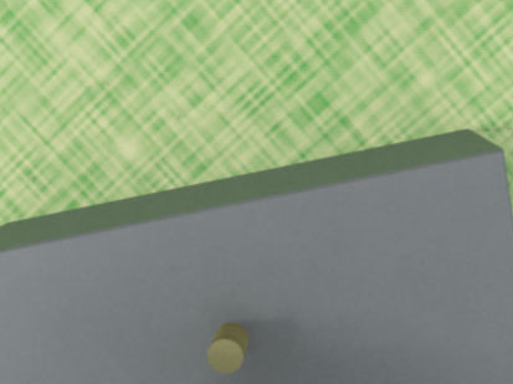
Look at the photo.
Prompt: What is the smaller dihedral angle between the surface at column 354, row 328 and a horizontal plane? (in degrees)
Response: 0°

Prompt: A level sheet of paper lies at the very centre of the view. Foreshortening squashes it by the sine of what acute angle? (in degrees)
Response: 78°

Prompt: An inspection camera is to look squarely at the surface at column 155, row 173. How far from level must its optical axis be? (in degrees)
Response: 90°

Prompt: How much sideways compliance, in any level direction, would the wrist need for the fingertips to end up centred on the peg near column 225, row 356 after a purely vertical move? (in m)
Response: 0.014 meters

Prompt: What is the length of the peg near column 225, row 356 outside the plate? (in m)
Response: 0.010 meters

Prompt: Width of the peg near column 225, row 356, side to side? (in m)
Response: 0.007 meters

